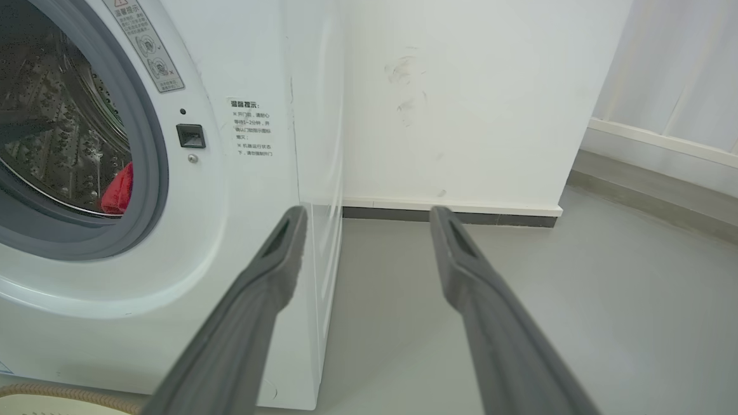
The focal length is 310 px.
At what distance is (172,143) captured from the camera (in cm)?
28.6

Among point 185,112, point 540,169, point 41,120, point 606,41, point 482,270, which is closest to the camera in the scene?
point 482,270

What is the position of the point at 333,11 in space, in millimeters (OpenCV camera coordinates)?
(-54, -302, 467)

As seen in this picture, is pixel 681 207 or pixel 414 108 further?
pixel 681 207

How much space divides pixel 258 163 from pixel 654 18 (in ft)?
4.965

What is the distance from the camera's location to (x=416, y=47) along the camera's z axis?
0.763 meters

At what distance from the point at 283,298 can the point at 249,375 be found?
0.024m

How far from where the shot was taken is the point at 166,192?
317 millimetres

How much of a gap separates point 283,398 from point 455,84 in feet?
2.573

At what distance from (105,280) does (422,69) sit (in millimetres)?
768

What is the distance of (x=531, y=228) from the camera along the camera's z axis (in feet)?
3.368

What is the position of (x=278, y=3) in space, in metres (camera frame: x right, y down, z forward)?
(-0.063, -0.142, 0.209)

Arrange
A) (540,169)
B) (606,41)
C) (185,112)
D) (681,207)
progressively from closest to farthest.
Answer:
(185,112) → (606,41) → (540,169) → (681,207)

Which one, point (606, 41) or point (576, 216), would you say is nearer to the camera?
point (606, 41)

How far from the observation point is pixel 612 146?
1.349m

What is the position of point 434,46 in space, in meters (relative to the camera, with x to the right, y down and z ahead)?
(0.160, -0.400, 0.759)

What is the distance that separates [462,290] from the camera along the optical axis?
0.280 feet

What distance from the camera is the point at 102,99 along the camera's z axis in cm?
63.2

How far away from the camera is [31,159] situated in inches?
20.74

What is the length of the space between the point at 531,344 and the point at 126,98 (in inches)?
13.26

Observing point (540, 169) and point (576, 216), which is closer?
point (540, 169)

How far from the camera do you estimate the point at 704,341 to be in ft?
2.235

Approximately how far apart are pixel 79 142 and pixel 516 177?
3.565 ft
